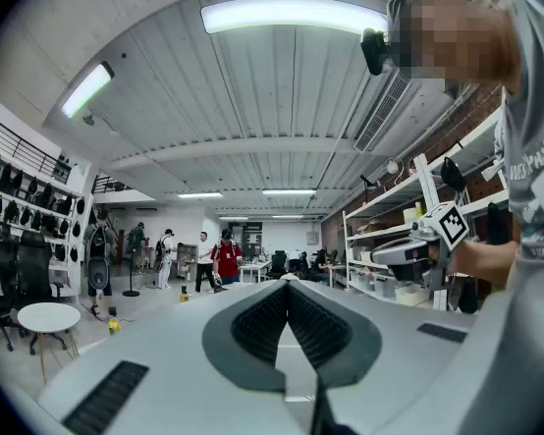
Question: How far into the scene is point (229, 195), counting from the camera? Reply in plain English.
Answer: The range from the camera to point (229, 195) is 4.45 metres.

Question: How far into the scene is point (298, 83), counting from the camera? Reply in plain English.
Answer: The range from the camera to point (298, 83) is 1.24 metres.

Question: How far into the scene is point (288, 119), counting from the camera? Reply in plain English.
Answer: The range from the camera to point (288, 119) is 1.77 metres.

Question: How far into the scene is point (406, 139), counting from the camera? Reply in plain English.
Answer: The range from the camera to point (406, 139) is 1.45 metres.

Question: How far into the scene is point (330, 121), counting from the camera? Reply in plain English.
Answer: The range from the camera to point (330, 121) is 1.72 metres.

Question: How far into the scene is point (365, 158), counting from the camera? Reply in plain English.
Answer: The range from the camera to point (365, 158) is 2.48 metres.

